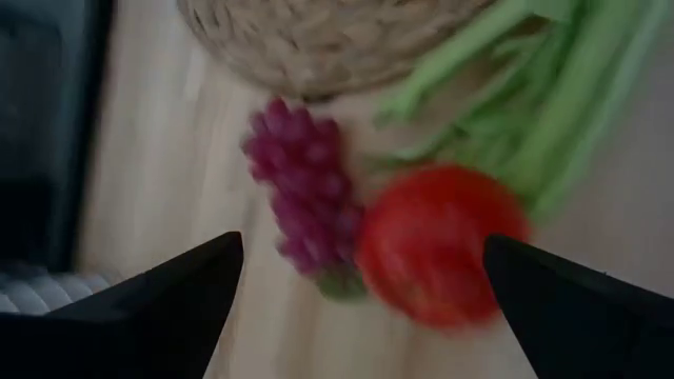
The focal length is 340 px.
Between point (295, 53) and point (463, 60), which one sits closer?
point (463, 60)

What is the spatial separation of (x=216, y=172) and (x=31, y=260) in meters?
0.273

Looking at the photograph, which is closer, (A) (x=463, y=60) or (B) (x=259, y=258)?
(A) (x=463, y=60)

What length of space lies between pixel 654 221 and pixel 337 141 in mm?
177

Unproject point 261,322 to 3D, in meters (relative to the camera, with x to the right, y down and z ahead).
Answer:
(-0.060, 0.099, 0.260)

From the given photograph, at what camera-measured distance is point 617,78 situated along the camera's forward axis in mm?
153

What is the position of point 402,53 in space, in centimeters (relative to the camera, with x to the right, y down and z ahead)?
(4.1, -9.0, 21.9)

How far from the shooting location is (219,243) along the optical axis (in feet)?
0.310

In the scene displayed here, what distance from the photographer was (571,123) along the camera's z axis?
15.9 centimetres

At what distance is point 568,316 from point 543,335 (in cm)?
1.0

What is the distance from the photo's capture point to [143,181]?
322 millimetres

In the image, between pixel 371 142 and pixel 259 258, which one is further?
pixel 259 258

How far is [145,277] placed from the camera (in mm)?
73

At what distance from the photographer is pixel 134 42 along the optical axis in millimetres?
338

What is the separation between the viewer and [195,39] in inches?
11.84

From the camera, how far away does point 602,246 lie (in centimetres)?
17.5

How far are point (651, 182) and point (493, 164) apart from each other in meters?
0.073

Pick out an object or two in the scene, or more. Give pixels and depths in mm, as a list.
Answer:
- apple (442, 244): 137 mm
